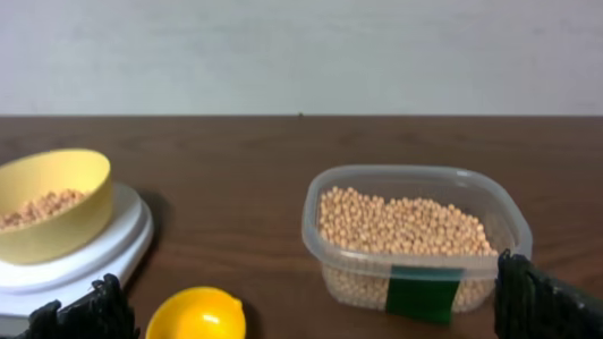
(1) Looking down the gripper's axis, how far ahead of the tips is the bowl at <33, 202>?
a. 36 centimeters
b. 59 centimeters
c. 95 centimeters
d. 22 centimeters
Solution: d. 22 centimeters
(2) Which way is the bowl at <33, 202> from the fingertips, left or right, and how far?
a. 25 centimeters to the right
b. 25 centimeters to the left
Solution: b. 25 centimeters to the left
